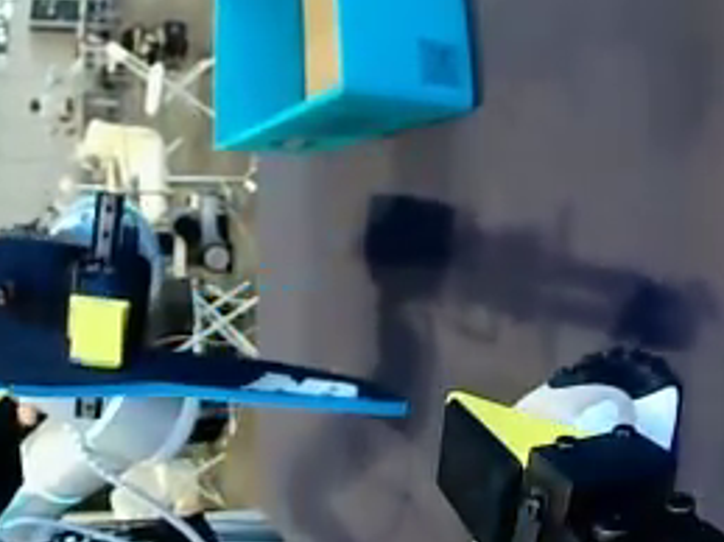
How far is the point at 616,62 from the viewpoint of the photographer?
381 mm

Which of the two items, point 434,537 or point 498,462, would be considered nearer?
point 498,462

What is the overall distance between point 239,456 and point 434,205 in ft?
11.486

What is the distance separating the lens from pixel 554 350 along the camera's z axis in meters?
0.457

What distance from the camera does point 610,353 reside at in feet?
1.334

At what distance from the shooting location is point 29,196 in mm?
6189

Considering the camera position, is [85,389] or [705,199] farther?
[705,199]

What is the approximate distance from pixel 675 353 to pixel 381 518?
0.450 meters

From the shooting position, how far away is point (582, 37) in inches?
15.86

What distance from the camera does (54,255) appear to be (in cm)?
29.7

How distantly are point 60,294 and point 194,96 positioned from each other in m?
4.102

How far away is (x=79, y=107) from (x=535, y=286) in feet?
22.819

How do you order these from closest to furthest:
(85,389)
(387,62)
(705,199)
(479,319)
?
1. (85,389)
2. (705,199)
3. (387,62)
4. (479,319)

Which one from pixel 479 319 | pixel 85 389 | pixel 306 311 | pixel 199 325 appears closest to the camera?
pixel 85 389

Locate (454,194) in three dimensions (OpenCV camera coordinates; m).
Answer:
(0.090, -0.072, 0.562)

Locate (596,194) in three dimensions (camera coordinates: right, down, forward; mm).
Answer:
(177, -51, 413)

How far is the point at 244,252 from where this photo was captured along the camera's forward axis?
137.30 inches

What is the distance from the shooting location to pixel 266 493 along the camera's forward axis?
1.041 meters

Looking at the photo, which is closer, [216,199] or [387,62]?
[387,62]

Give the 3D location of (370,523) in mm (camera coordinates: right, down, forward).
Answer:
(24, 325, 713)

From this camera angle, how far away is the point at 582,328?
0.430 m

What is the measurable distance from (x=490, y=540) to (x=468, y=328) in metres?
0.463

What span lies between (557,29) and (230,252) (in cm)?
338.9
